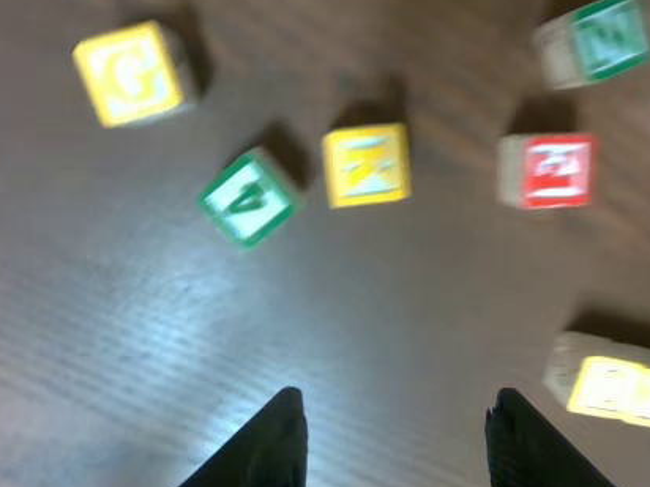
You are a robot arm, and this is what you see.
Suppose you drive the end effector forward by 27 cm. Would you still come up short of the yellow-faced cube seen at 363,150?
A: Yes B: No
B
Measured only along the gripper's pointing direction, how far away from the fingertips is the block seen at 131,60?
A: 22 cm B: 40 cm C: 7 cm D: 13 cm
D
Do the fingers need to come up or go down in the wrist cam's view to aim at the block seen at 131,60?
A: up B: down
A
